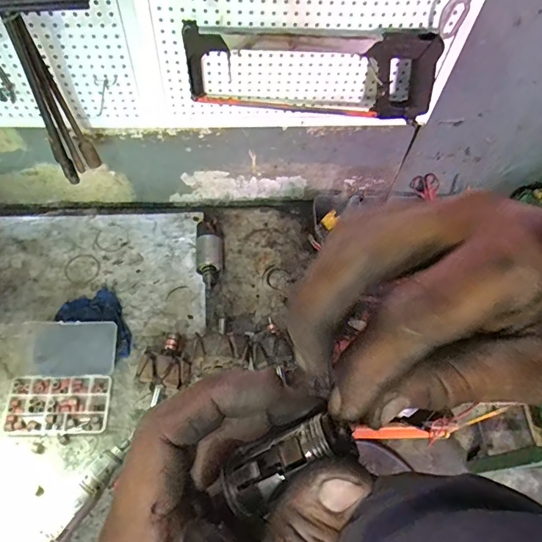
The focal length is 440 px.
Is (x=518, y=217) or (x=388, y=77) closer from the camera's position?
(x=518, y=217)

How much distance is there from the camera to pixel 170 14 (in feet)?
2.04

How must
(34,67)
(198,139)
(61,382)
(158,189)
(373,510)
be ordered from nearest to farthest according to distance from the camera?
(373,510)
(34,67)
(61,382)
(198,139)
(158,189)

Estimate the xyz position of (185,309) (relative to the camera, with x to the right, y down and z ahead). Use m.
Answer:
(-0.174, 0.078, 0.896)

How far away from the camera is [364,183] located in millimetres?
1083

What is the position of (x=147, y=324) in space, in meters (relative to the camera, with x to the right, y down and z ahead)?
(-0.246, 0.106, 0.880)

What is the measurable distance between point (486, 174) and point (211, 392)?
1.06 meters

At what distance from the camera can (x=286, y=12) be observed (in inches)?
24.83

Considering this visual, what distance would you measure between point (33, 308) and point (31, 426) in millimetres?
236

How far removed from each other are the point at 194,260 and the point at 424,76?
56.8 cm

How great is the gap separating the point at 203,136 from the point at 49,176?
358 millimetres

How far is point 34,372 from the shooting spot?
80.9 centimetres

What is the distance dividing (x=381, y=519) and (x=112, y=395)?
561 millimetres

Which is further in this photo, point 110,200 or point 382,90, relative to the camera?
point 110,200

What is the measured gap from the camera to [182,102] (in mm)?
757

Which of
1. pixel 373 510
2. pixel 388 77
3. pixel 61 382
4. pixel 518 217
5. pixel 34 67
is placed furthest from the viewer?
pixel 61 382

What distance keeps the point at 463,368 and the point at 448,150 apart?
0.93 m

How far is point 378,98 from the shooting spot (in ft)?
2.41

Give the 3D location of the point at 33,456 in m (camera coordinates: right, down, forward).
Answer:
(-0.405, 0.316, 0.751)

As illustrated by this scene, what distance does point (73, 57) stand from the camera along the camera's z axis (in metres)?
0.67

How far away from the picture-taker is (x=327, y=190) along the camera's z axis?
1.08 m

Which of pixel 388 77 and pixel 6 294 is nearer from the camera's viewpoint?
pixel 388 77

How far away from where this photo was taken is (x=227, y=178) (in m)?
1.01
